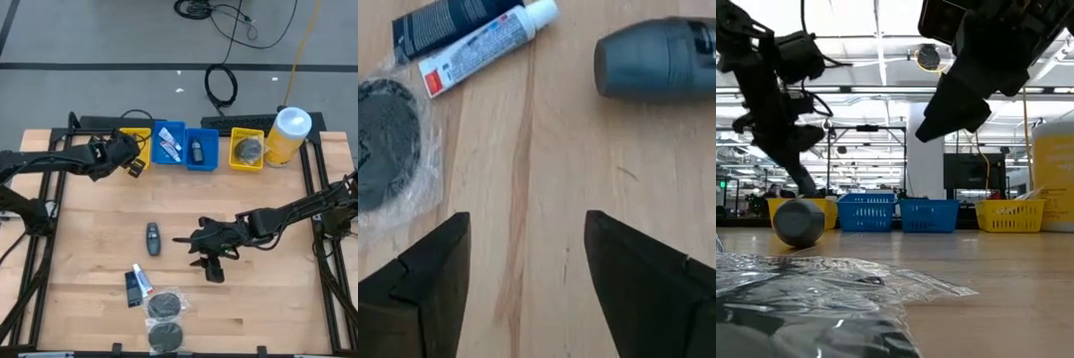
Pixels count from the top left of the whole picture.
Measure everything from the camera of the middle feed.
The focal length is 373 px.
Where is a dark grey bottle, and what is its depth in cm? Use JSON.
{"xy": [701, 58], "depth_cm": 18.7}
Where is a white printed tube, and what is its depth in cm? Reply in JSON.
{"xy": [489, 44], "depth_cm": 24.4}
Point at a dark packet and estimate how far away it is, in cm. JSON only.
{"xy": [456, 9], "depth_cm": 25.7}
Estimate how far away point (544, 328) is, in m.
0.186
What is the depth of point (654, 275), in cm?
6.8
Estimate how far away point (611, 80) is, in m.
0.197
